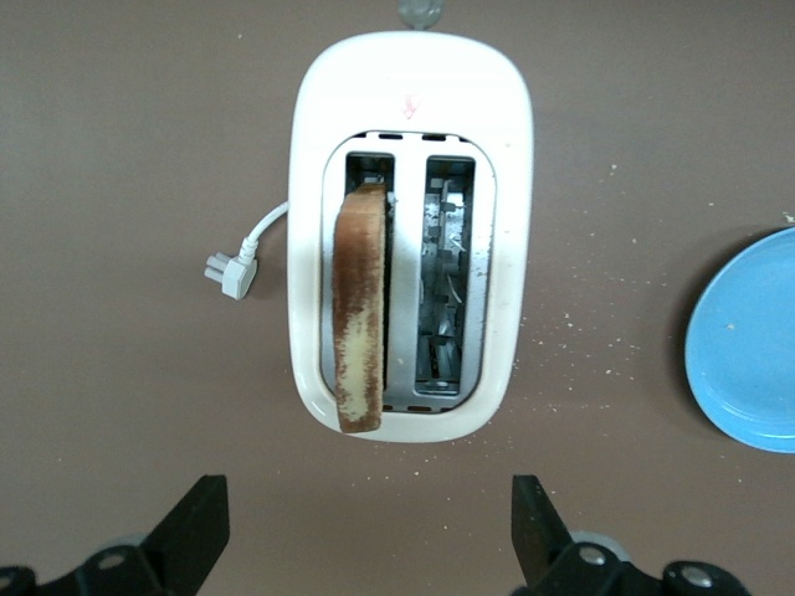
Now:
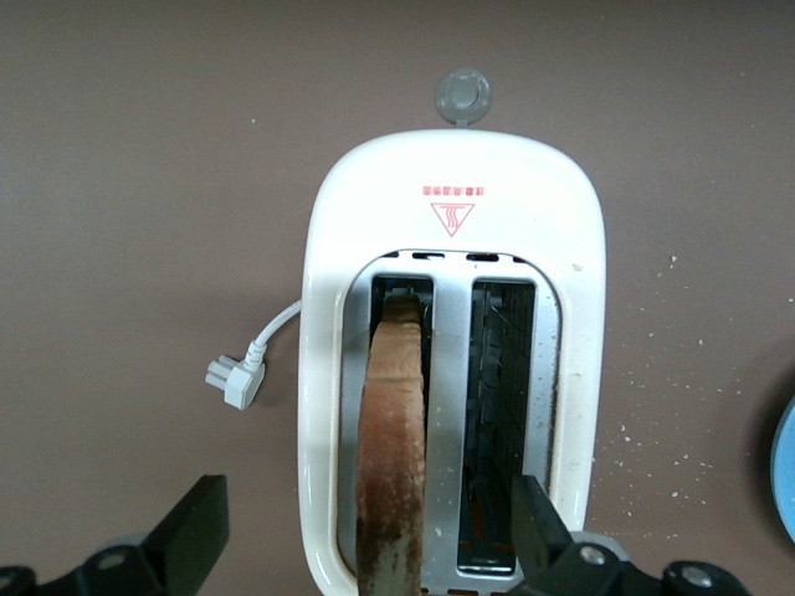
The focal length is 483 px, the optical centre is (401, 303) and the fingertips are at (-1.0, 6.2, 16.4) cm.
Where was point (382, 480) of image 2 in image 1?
[349, 271]
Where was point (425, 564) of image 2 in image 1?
[389, 384]
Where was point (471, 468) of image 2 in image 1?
[427, 329]
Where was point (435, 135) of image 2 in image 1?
[396, 35]
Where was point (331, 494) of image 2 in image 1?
[314, 333]
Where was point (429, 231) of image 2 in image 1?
[391, 115]
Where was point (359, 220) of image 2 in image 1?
[335, 105]
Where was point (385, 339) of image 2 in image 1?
[355, 197]
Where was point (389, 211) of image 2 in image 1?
[359, 98]
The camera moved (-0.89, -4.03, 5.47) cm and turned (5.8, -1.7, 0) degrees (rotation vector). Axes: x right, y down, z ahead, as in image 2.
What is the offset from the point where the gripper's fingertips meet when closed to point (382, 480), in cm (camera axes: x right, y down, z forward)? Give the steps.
In image 1: (349, 271)
Lens distortion: small
Without the rotation = (349, 271) rotated by (-5.8, 1.7, 0) degrees = (364, 320)
Parallax in y = 320 − 480 = -160 px
Pixels from centre = 320 − 303 = 17 px
Depth = (focal length × move down − pixels from centre × move ahead) / parallax = (483 × (-4.03) − 17 × 5.47) / (-160) = (-1946.49 − 92.99) / (-160) = -2039.48 / (-160) = 12.7 cm
Right of the camera = (x − centre x) × depth / focal length = (382 − 401) × 12.7 / 483 = -0.5 cm
Down from the camera = (y − centre y) × depth / focal length = (480 − 303) × 12.7 / 483 = 4.7 cm
Offset = (right, down, depth) − fingertips = (-0.5, 4.7, 12.7) − (-1.0, 6.2, 16.4) = (0.5, -1.5, -3.7) cm
Would the fingertips close on that exact spot? no
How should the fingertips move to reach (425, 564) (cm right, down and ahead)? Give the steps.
In image 1: (389, 384)
Lens distortion: small
Without the rotation = (389, 384) rotated by (-5.8, 1.7, 0) degrees = (403, 435)
Parallax in y = 435 − 564 = -129 px
Pixels from centre = 435 − 303 = 132 px
Depth = (focal length × move down − pixels from centre × move ahead) / parallax = (483 × (-4.03) − 132 × 5.47) / (-129) = (-1946.49 − 722.04) / (-129) = -2668.53 / (-129) = 20.7 cm
Right of the camera = (x − centre x) × depth / focal length = (425 − 401) × 20.7 / 483 = 1.0 cm
Down from the camera = (y − centre y) × depth / focal length = (564 − 303) × 20.7 / 483 = 11.2 cm
Offset = (right, down, depth) − fingertips = (1.0, 11.2, 20.7) − (-1.0, 6.2, 16.4) = (2.0, 5.0, 4.3) cm
Would the fingertips close on that exact spot? no
